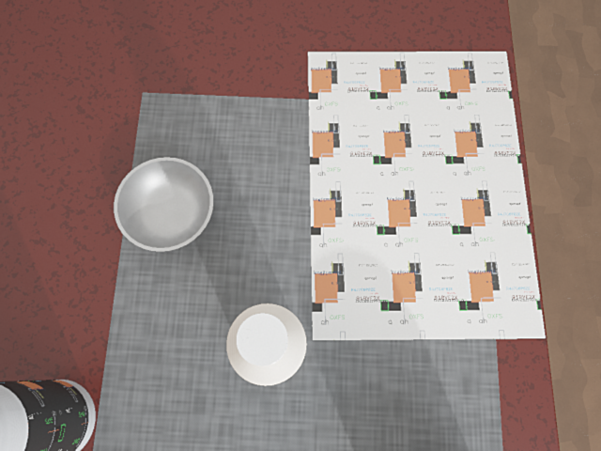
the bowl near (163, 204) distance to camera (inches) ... 19.3
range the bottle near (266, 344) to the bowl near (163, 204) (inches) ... 9.4
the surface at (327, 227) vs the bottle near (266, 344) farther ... surface at (327, 227)
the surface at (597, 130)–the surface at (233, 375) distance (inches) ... 52.6
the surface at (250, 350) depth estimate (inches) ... 11.8
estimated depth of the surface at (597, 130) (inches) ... 54.9
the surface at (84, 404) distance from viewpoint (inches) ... 16.8
